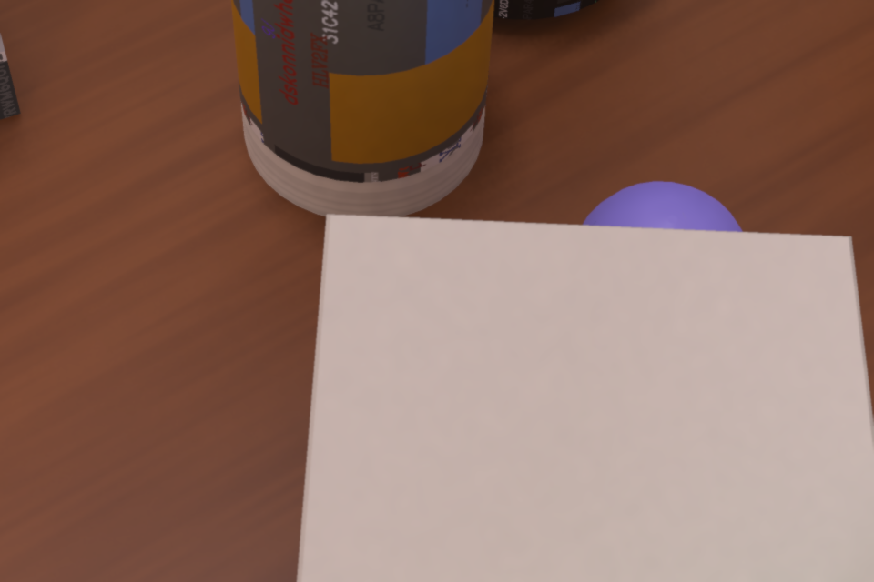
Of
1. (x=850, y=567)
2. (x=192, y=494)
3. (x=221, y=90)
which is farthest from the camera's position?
(x=221, y=90)

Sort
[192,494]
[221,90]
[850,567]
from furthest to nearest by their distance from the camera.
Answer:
[221,90] > [192,494] > [850,567]

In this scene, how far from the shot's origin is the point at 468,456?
0.30 m

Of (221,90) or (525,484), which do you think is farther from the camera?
(221,90)

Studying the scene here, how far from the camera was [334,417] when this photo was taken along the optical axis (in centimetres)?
30.8

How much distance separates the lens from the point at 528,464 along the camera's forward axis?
305mm

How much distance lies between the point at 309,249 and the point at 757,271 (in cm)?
12.2

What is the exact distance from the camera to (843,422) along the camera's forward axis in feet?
1.02

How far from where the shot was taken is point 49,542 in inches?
14.60

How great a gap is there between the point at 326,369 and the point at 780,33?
0.633ft

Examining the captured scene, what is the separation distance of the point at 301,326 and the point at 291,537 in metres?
0.05

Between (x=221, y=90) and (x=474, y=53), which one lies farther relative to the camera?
(x=221, y=90)

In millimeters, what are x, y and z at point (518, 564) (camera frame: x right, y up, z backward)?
(13, -45, -294)

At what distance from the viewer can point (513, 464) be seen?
305 mm

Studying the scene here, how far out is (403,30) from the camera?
36.6 centimetres

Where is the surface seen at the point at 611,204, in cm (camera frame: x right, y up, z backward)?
(3.7, 1.8, -38.1)

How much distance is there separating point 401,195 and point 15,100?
0.10m

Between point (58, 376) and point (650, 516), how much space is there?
15.1cm

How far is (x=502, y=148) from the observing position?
431mm

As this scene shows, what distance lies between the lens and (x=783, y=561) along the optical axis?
29.6cm

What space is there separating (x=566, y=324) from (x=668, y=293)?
0.02m

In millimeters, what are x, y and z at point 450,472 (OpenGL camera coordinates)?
(2, -30, -303)

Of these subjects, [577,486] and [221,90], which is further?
[221,90]
